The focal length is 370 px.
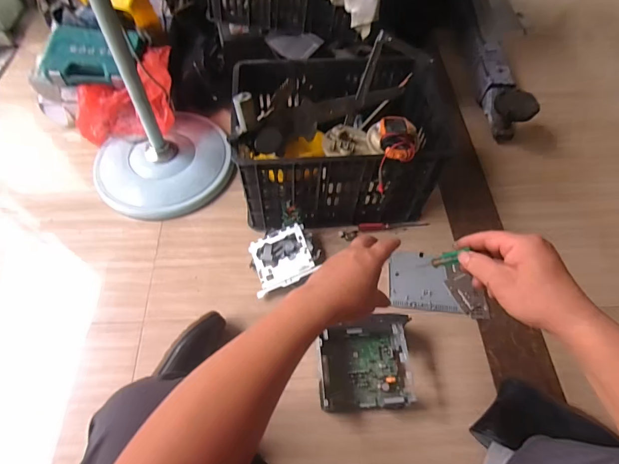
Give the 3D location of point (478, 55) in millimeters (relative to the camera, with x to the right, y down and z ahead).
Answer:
(604, -631, 1302)

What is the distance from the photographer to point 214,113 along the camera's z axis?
49.53 inches

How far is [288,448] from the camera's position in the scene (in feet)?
2.392

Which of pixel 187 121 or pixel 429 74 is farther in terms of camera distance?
pixel 187 121

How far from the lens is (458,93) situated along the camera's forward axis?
135.5 centimetres

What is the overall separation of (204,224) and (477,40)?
116.2 cm

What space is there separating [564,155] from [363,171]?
2.541ft

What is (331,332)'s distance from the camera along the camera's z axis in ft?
2.651

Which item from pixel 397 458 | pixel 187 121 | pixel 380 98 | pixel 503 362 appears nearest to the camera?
pixel 397 458

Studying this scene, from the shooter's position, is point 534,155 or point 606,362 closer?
point 606,362

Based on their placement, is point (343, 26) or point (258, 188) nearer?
point (258, 188)

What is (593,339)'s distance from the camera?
1.010ft

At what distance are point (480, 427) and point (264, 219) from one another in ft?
2.248

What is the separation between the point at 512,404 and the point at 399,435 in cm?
24.0

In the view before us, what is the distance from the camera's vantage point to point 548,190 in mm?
1168

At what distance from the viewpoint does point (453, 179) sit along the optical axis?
3.779ft

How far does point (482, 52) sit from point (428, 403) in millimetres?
1177

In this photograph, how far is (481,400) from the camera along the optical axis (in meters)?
0.785

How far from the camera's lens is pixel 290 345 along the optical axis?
1.092 ft

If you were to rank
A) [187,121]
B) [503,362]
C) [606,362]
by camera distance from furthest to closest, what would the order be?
[187,121], [503,362], [606,362]

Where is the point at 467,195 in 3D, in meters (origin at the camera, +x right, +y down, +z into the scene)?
(0.495, -0.113, 1.145)

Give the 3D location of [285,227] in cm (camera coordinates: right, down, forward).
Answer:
(-6.2, -1.2, 93.8)

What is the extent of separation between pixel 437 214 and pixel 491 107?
0.449 meters
